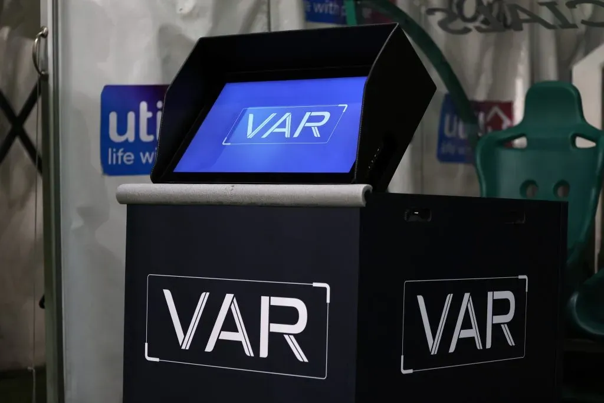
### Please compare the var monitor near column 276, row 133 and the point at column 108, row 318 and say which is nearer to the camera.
the var monitor near column 276, row 133

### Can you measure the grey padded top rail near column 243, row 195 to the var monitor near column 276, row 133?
29 centimeters

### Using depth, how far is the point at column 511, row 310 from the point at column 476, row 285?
19 centimeters

